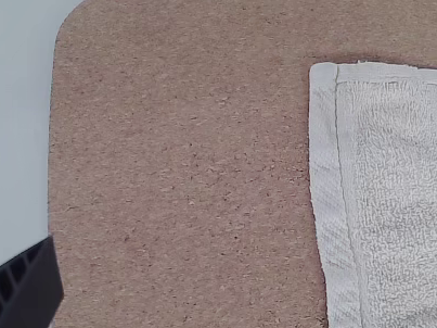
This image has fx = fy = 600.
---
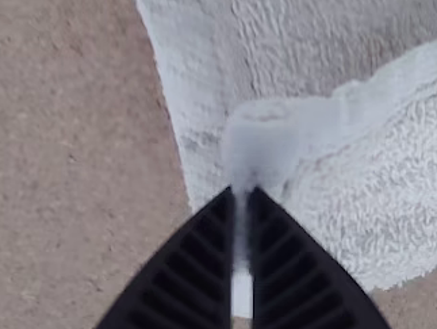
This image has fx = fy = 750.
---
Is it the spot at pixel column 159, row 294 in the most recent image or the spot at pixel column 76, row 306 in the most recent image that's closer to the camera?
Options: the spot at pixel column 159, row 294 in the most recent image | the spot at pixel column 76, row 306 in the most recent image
the spot at pixel column 159, row 294 in the most recent image
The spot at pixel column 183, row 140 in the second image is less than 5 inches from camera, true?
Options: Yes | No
No
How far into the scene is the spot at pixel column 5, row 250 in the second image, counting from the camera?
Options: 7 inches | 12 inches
7 inches
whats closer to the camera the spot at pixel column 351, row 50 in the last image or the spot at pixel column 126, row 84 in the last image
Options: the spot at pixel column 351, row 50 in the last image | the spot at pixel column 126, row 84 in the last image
the spot at pixel column 351, row 50 in the last image
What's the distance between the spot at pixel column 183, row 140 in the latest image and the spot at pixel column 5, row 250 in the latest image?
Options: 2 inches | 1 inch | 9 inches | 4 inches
2 inches
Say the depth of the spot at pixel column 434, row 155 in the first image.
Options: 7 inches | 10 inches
10 inches
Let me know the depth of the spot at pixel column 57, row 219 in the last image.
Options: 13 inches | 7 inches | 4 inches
7 inches
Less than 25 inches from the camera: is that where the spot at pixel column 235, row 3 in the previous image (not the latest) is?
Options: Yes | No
Yes
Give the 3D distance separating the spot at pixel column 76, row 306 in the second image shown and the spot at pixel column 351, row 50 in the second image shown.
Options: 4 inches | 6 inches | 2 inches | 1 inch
4 inches
